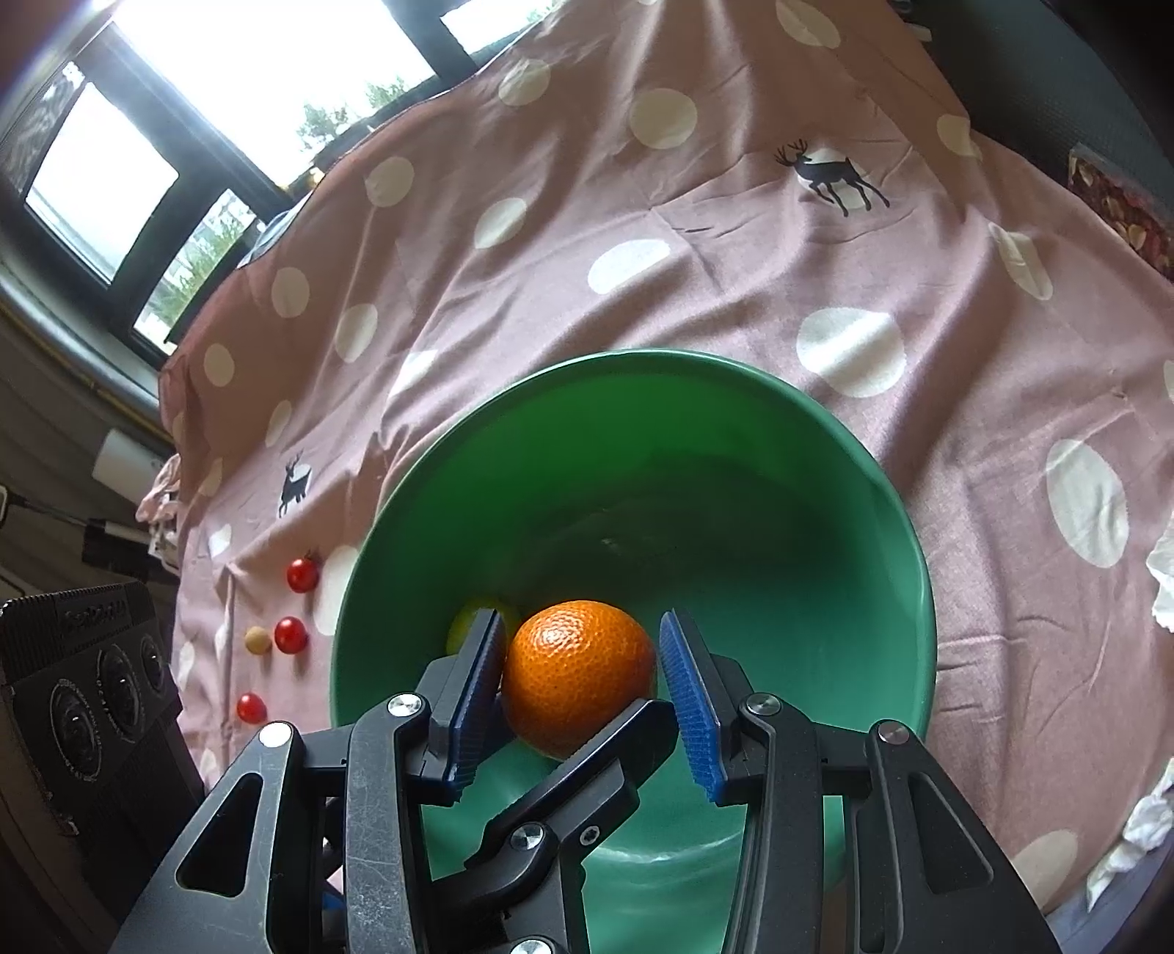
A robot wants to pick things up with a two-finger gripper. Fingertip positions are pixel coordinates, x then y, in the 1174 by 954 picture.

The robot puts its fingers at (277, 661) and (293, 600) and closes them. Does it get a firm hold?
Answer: No

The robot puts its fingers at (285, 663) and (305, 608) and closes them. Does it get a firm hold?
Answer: Yes

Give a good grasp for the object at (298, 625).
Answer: [[288, 669], [305, 605]]

